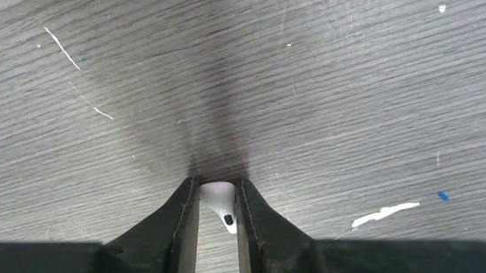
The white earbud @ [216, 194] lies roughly 0.005 m from the fingertips.
